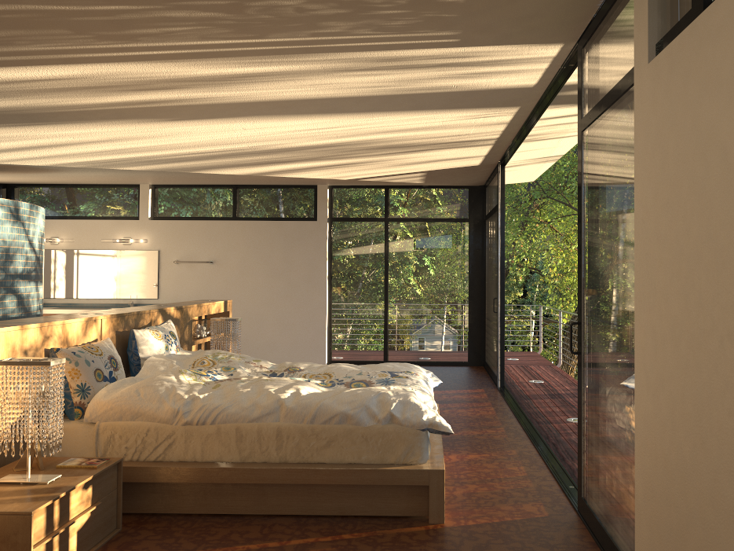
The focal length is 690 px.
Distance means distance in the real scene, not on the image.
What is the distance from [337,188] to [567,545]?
7074mm

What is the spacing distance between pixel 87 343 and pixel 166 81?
5.70 feet

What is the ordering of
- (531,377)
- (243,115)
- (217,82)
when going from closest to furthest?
(217,82) < (243,115) < (531,377)

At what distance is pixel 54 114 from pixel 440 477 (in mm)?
2701

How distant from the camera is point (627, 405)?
2.71 meters

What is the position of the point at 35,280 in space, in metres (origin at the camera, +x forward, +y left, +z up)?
(5.24, 2.40, -0.03)

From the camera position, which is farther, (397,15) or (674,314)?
(397,15)

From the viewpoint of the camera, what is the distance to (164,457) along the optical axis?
3.67 metres

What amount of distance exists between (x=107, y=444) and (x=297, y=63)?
216cm

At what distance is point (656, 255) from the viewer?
2263 millimetres

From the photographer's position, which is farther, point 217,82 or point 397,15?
point 217,82

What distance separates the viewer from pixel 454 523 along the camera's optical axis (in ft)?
11.4

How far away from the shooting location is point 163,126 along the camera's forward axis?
421 cm

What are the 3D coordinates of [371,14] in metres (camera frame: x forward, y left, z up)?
(2.86, -0.02, 1.08)

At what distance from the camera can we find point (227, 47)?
3.04 m

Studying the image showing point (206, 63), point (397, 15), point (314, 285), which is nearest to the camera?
point (397, 15)

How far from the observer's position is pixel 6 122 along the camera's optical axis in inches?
146

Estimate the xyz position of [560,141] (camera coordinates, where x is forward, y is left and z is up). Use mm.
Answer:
(6835, -1950, 1343)

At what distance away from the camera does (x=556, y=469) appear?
4.35 meters

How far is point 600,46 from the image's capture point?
314 centimetres

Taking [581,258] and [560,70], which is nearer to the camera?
[581,258]

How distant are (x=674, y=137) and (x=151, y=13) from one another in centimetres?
190

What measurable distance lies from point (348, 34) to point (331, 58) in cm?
30
